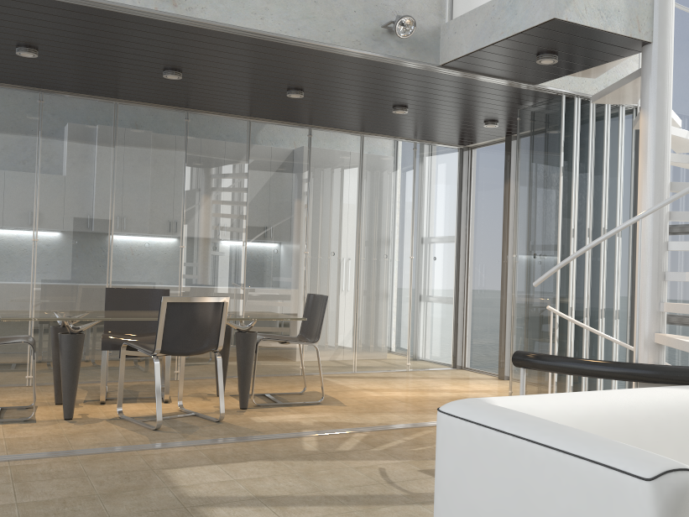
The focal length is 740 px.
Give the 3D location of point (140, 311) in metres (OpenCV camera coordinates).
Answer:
(-1.70, 0.44, 6.29)

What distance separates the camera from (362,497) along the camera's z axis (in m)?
3.74

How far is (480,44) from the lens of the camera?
509 centimetres

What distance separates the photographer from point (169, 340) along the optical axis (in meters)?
5.22

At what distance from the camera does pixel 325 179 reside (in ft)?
26.8

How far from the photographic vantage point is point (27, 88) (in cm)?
685

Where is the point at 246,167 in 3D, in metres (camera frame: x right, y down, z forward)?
(-1.02, -0.95, 7.80)

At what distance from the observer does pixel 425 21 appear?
5499 mm

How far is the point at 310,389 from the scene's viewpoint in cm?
714

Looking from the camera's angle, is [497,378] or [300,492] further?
[497,378]

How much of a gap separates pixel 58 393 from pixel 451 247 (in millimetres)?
4759

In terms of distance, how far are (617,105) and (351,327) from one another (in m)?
3.66

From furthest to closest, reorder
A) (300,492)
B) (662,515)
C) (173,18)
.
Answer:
(173,18)
(300,492)
(662,515)

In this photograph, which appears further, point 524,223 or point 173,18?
point 524,223

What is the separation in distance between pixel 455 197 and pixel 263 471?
5.45 metres

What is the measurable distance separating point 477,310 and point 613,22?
4633 millimetres

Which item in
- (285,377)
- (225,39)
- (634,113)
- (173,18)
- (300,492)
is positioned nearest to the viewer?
(300,492)

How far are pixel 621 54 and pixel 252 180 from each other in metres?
4.02

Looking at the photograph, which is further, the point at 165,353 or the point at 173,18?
the point at 165,353

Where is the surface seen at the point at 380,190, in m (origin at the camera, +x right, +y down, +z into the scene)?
(0.41, -0.78, 8.49)

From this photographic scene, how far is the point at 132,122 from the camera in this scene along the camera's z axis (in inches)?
287

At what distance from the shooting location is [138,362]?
7.30m

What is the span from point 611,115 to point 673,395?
4288mm
